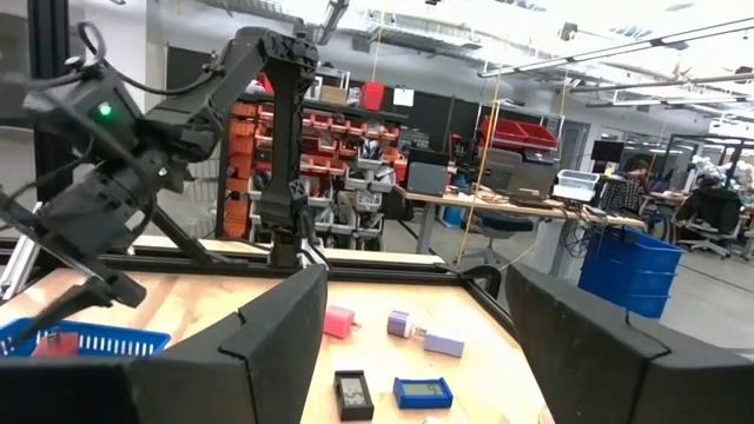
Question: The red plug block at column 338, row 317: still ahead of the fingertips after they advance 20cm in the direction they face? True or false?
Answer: true

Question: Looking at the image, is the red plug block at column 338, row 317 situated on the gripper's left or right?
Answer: left

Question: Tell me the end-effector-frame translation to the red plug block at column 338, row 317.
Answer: 6.9cm left, then 26.8cm down, then 35.0cm forward

